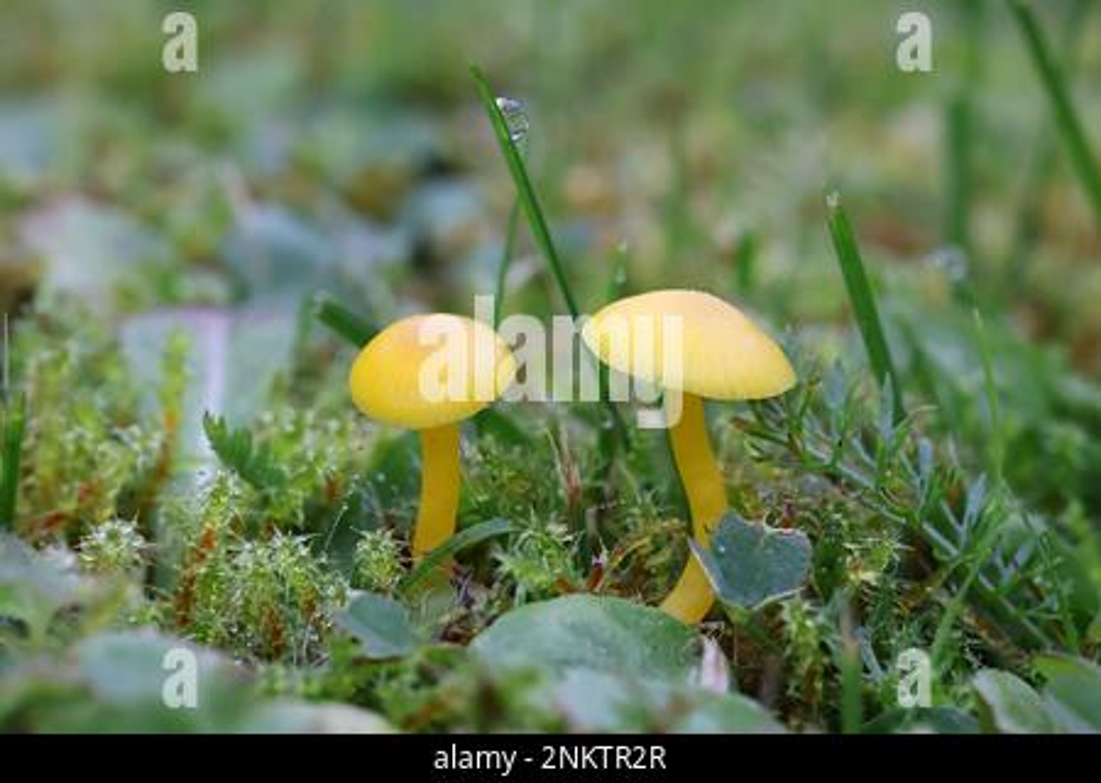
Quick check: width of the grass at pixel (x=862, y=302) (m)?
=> 0.003 metres
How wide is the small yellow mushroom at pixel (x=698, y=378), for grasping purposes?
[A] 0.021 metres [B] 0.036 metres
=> A
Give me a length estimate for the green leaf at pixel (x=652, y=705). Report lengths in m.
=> 0.025 metres
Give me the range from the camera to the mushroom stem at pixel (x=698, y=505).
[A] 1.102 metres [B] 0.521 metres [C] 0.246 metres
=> C
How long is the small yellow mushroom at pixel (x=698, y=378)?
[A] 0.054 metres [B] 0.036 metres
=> B
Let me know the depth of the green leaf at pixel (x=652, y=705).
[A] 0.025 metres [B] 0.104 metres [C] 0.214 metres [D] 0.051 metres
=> C
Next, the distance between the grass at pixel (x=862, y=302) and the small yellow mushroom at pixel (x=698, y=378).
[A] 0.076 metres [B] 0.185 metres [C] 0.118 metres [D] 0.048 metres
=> D
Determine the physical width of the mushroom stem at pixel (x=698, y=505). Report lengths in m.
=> 0.004 metres
